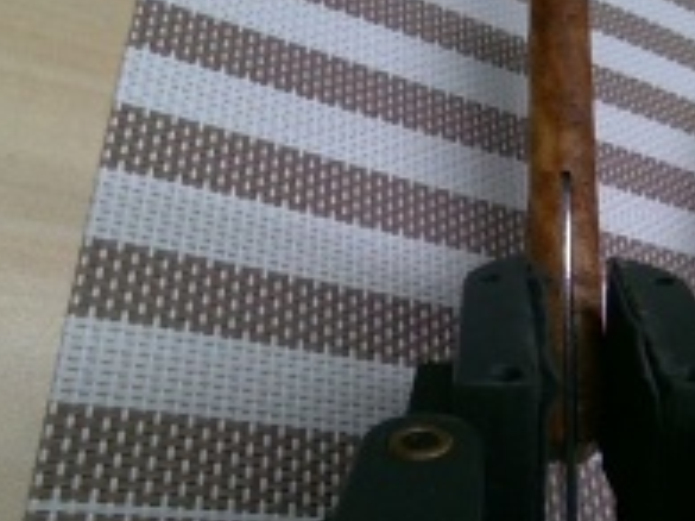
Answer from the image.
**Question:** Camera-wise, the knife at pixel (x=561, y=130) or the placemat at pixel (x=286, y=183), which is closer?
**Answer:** Of the knife at pixel (x=561, y=130) and the placemat at pixel (x=286, y=183), the shallower in depth is the knife.

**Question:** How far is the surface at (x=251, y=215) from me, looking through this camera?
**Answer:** From where the picture was taken, the surface at (x=251, y=215) is about 11.8 centimeters away.

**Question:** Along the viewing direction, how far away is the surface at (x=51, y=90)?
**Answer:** Along the camera's viewing axis, the surface at (x=51, y=90) is 11.8 centimeters out.

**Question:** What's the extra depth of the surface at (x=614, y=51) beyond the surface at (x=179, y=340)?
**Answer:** The camera's distance to the surface at (x=614, y=51) is greater than its distance to the surface at (x=179, y=340) by 6.4 centimeters.

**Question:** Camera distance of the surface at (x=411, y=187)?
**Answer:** The camera is separated from the surface at (x=411, y=187) by 13.0 centimeters.

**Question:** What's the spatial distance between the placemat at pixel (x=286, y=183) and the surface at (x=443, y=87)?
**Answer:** The distance of the placemat at pixel (x=286, y=183) from the surface at (x=443, y=87) is about 4.0 centimeters.

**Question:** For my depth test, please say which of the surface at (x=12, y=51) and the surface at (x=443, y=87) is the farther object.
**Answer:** Depth comparison of the surface at (x=12, y=51) and the surface at (x=443, y=87): the farther is the surface at (x=443, y=87).

